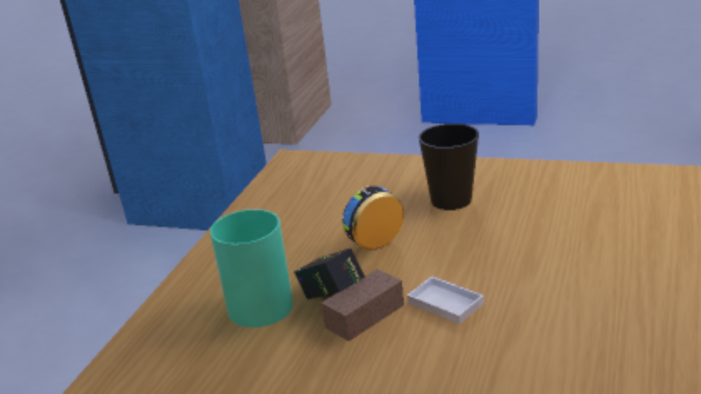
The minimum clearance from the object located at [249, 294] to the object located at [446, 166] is 278 mm.
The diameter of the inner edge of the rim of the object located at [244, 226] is 81 mm.
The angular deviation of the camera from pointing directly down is 63 deg.
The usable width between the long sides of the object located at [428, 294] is 47 mm.
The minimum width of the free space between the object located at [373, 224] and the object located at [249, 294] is 117 mm.
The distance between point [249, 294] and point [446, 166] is 363 mm.
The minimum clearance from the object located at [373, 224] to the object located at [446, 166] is 80 mm.
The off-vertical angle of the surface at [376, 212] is 0 deg.
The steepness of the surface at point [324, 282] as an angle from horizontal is 89 deg.
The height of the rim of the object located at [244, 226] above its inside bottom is 119 mm.
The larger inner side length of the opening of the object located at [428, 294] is 75 mm.
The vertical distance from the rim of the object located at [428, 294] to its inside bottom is 11 mm.
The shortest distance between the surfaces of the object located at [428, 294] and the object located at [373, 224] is 117 mm.
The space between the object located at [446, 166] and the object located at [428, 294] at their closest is 196 mm.
